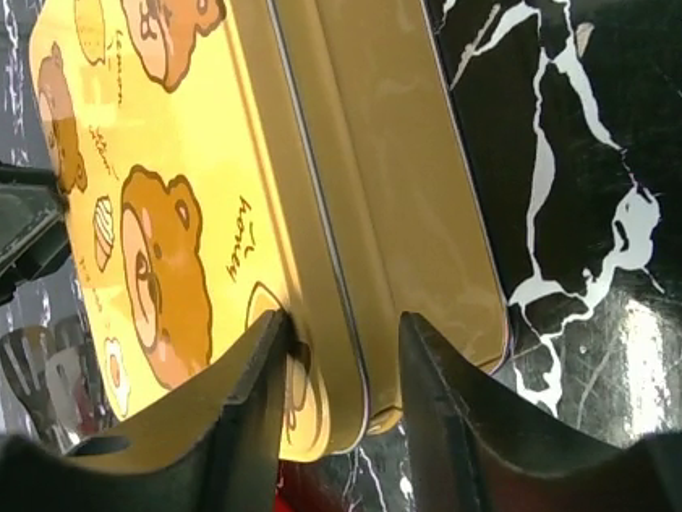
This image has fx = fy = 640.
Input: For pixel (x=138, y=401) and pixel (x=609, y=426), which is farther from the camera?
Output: Pixel (x=138, y=401).
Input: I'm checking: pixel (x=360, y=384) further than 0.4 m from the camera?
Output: No.
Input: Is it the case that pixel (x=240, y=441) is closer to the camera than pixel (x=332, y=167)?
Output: Yes.
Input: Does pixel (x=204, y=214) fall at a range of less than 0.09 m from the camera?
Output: No.
